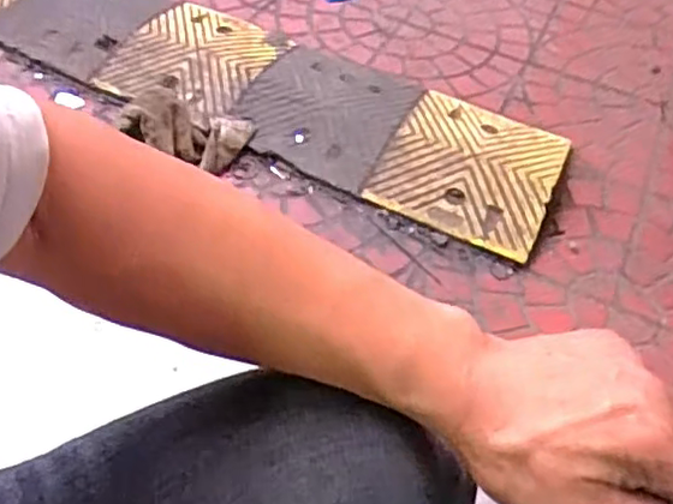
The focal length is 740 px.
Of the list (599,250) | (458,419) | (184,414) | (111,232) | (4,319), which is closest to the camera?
(111,232)

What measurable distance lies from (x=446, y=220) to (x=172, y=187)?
78.0 centimetres

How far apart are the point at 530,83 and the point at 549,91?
0.038 metres

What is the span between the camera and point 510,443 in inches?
14.28

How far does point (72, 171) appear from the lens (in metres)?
0.327

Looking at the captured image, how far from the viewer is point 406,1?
1497 millimetres

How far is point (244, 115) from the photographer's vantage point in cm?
119.4

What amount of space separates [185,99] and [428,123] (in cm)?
39.4

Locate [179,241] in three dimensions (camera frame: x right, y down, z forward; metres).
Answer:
(-0.073, -0.005, 0.338)

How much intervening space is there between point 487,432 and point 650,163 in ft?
3.278

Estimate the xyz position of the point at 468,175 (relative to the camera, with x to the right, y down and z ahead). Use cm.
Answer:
(19.5, -11.6, 112.6)

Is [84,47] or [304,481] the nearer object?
[304,481]

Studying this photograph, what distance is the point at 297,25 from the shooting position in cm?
140.1

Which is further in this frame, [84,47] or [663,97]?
[663,97]

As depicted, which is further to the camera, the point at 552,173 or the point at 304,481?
the point at 552,173

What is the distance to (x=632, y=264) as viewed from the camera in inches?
42.77

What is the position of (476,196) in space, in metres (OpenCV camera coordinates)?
(0.204, -0.084, 1.107)

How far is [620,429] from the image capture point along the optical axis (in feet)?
1.167

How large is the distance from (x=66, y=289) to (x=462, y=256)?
2.510 feet

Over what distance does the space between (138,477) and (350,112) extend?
89.7cm

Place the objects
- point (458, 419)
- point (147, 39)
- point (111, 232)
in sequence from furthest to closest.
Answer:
1. point (147, 39)
2. point (458, 419)
3. point (111, 232)

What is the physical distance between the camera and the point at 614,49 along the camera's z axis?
1.474 meters

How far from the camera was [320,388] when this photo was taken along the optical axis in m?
0.392
